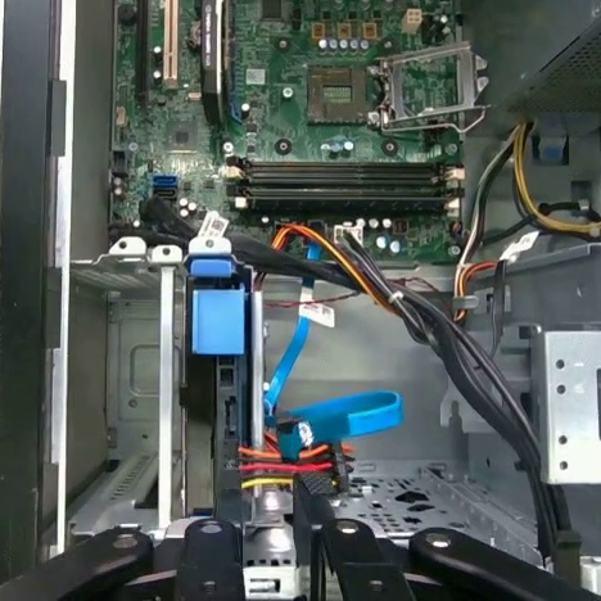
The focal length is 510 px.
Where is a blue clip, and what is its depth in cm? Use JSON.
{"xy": [375, 411], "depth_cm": 20.8}
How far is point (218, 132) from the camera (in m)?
0.358
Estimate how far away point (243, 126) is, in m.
0.358
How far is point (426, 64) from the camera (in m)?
0.359
